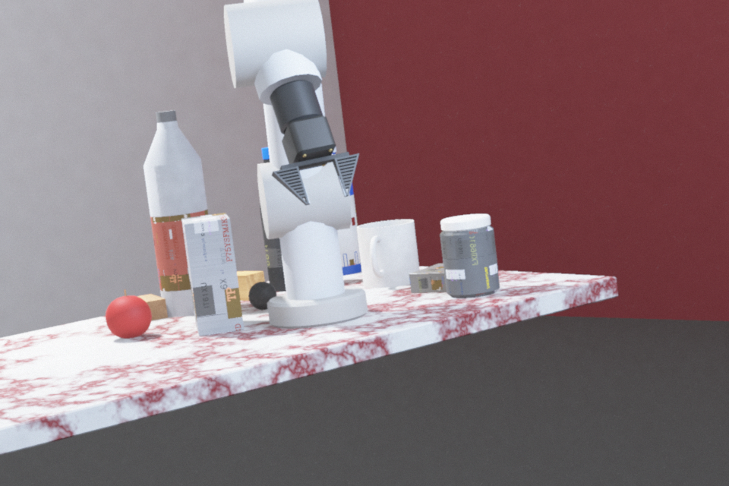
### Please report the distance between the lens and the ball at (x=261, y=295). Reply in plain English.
Along the camera's viewing axis, the ball at (x=261, y=295) is 2.45 metres out.

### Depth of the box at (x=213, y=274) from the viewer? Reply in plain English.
In this image, the depth of the box at (x=213, y=274) is roughly 2.29 metres.

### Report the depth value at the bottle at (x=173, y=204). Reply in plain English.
The distance between the camera and the bottle at (x=173, y=204) comes out to 2.48 metres.

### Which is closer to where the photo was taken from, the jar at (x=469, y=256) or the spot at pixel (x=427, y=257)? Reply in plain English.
The nearer to the camera, of the jar at (x=469, y=256) and the spot at pixel (x=427, y=257), is the jar at (x=469, y=256).

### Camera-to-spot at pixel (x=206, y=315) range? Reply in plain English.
The distance from the camera to the spot at pixel (x=206, y=315) is 2.29 metres.

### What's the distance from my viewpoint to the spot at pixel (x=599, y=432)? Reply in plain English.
From the look of it, the spot at pixel (x=599, y=432) is 4.53 metres from the camera.

